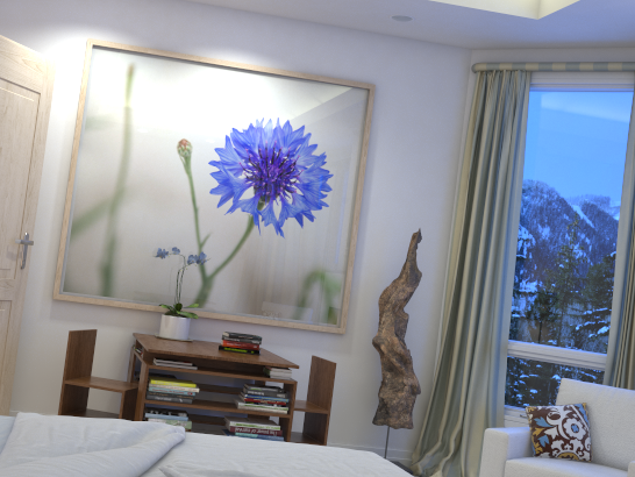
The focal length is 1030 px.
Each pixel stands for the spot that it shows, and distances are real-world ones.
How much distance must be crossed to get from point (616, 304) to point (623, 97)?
116 centimetres

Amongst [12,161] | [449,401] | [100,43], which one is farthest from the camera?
[449,401]

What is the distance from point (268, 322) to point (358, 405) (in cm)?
73

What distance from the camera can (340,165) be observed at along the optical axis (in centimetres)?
601

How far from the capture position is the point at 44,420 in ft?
9.03

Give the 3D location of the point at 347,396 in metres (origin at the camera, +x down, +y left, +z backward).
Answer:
(0.91, -0.17, -6.02)

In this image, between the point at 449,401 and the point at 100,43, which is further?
the point at 449,401

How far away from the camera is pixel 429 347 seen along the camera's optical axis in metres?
6.16

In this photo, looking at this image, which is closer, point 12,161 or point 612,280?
point 12,161

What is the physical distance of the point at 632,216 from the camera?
5.69m

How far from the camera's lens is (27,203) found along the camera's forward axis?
533cm

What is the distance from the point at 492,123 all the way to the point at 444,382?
152 cm

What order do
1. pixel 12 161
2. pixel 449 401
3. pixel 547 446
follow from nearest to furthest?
pixel 547 446, pixel 12 161, pixel 449 401

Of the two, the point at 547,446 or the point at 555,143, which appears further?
the point at 555,143

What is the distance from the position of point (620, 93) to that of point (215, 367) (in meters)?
2.72

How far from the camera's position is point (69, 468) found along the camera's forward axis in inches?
83.3

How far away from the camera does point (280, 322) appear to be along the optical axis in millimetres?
5895

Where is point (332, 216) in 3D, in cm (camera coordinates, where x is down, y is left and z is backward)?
(-12, -8, -599)

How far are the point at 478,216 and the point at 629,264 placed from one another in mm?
867

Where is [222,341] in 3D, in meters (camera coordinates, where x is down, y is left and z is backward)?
(0.53, 0.49, -5.33)

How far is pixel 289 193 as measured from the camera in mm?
5930

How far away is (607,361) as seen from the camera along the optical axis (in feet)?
18.5

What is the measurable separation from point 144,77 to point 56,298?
133 cm
